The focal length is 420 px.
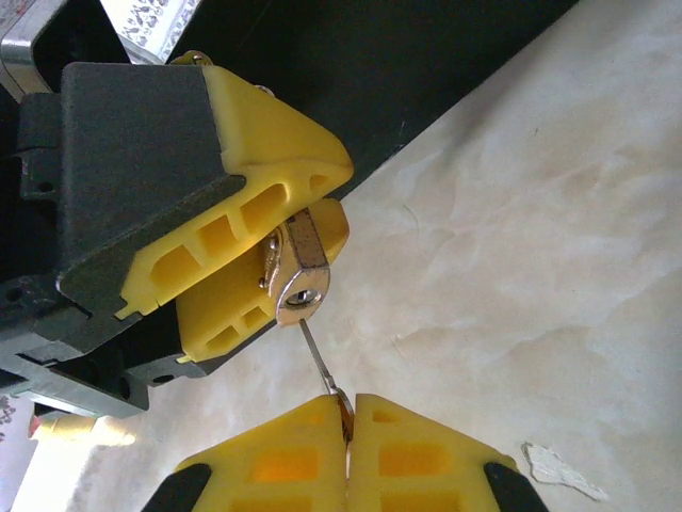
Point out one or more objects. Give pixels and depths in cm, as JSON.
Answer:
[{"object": "tabletop", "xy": [533, 235], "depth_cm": 11.0}, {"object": "thin key", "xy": [323, 361], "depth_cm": 15.8}, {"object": "small silvery-brass padlock", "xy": [296, 269], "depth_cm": 9.7}, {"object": "white scrap", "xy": [554, 467], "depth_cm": 8.7}]

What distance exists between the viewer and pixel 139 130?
0.290ft

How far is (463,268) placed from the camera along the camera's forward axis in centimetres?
12.4

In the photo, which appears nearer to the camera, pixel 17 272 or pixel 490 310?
pixel 17 272

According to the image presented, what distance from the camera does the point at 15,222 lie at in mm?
88

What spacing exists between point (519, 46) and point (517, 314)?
89 millimetres

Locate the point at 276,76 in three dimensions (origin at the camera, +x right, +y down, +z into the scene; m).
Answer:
(-0.021, -0.060, 0.135)

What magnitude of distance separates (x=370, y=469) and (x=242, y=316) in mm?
74

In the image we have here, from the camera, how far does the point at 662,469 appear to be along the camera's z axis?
7.4 centimetres

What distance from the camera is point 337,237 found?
13.1 centimetres

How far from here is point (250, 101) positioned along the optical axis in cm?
9.8

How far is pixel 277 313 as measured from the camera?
10.8 cm

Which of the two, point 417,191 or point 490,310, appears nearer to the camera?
point 490,310

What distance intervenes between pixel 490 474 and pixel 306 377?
109mm

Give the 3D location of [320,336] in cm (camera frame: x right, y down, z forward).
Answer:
(-0.8, 3.0, 16.5)

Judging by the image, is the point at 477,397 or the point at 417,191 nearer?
the point at 477,397

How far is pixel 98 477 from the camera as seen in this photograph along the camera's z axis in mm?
314

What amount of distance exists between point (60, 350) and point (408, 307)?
93mm
